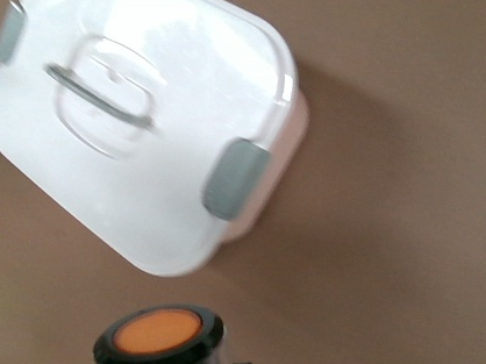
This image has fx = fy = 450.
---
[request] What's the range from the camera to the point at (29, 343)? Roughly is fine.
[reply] 0.67 m
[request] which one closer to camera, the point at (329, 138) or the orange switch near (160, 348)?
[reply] the orange switch near (160, 348)
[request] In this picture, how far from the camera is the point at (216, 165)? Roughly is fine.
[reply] 0.37 m
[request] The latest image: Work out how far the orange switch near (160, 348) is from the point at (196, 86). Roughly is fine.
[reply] 0.30 m
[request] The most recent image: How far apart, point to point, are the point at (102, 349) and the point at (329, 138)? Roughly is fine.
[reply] 0.41 m
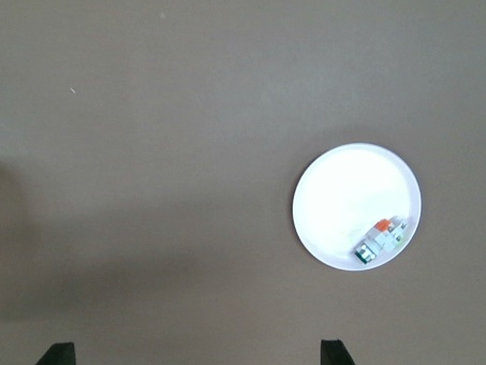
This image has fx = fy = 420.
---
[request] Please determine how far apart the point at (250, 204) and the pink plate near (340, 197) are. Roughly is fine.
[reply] 0.13 m
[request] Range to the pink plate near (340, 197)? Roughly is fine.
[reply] 0.61 m
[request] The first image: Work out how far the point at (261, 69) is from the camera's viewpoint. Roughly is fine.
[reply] 0.36 m
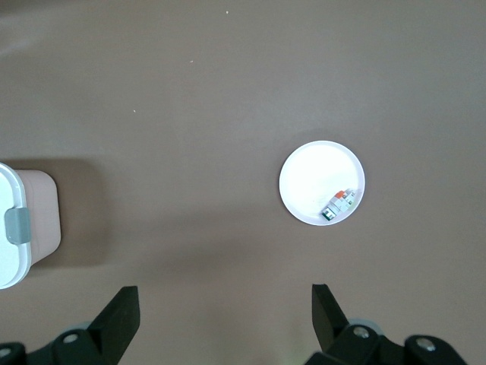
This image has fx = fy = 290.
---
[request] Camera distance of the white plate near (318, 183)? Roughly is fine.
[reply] 0.65 m
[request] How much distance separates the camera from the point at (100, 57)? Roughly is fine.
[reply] 0.65 m
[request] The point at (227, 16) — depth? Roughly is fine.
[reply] 0.63 m
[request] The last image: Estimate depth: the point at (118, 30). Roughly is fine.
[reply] 0.64 m
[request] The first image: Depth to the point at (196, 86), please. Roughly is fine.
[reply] 0.38 m
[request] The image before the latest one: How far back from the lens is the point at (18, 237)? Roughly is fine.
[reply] 0.62 m
